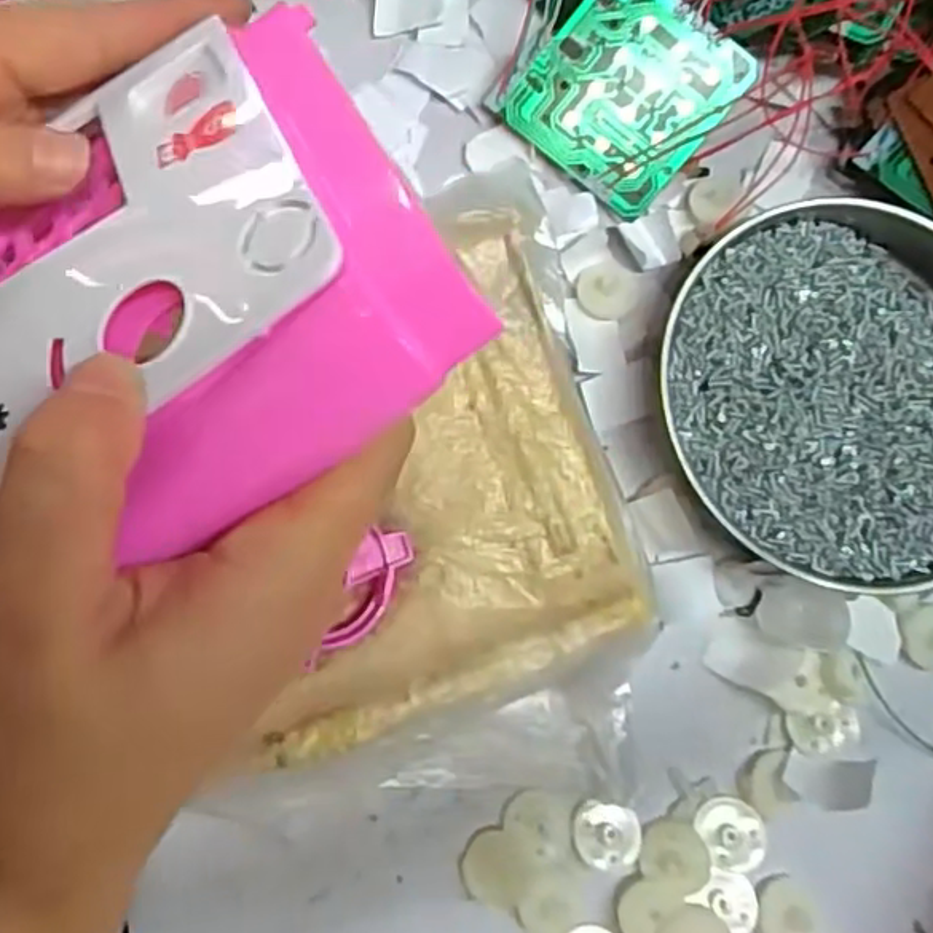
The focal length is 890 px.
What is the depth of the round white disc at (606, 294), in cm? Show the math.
Edges: (573, 290), (639, 290)
Physical span ≈ 2.5 cm
Span in the image = 639 - 573 = 66 px
Distance from the camera = focal length * physical span / span in the image = 890 * 2.5 / 66 = 33.7 cm
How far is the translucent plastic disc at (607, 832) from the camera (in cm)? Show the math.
Edges: (607, 803), (607, 873)
Physical span ≈ 2.3 cm
Span in the image = 873 - 803 = 70 px
Distance from the camera = focal length * physical span / span in the image = 890 * 2.3 / 70 = 29.2 cm
